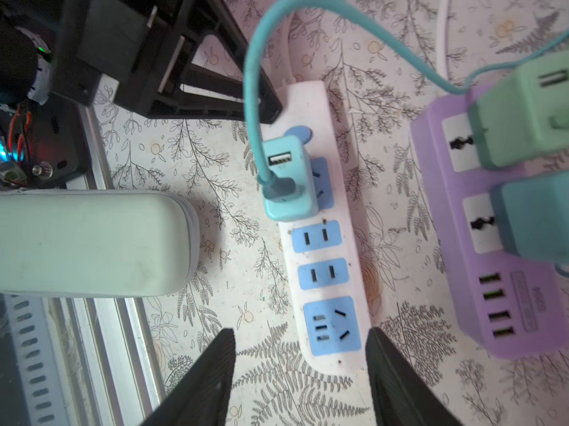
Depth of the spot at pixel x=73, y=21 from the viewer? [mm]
It's roughly 85 mm from the lens.
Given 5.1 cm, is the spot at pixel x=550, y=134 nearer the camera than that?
No.
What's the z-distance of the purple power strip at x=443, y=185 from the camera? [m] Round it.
It's 0.15 m away.
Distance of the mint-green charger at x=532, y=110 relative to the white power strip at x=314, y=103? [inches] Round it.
They're about 5 in apart.
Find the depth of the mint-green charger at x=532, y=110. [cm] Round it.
Roughly 10 cm.
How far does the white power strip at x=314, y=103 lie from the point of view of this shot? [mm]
The depth is 165 mm.
